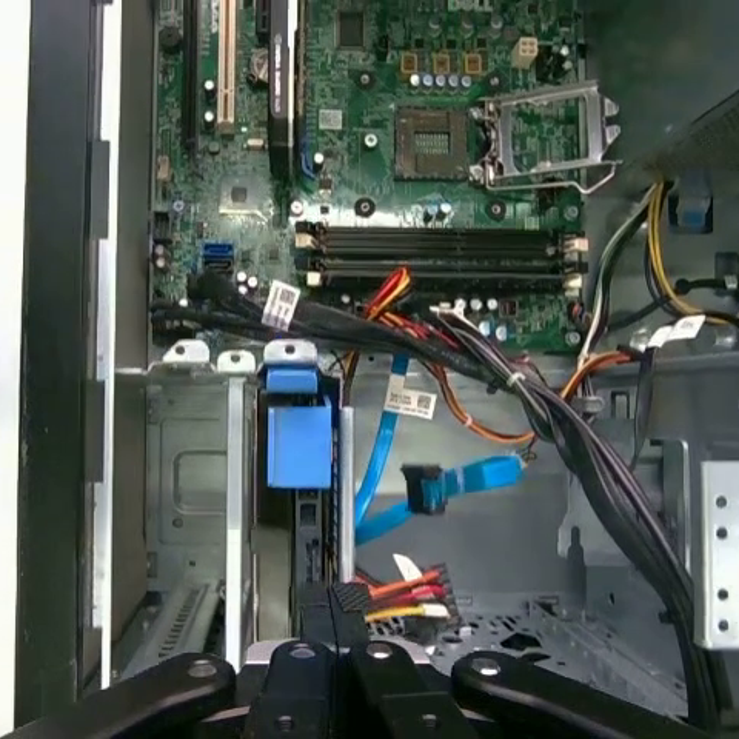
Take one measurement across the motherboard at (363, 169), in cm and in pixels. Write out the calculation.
Actual span ≈ 24.1 cm
Edges: (154, 164), (588, 176)
Span in pixels = √((588 - 154)² + (176 - 164)²) = 434 px
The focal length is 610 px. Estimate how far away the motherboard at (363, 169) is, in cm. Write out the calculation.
Distance from the camera = focal length · actual span / span in pixels = 610 · 24.1 / 434 = 33.9 cm
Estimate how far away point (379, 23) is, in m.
0.352
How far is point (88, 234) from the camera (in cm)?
19.0
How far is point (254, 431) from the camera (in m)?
0.209
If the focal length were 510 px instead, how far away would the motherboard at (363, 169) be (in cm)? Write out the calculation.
Distance from the camera = focal length · actual span / span in pixels = 510 · 24.1 / 434 = 28.3 cm
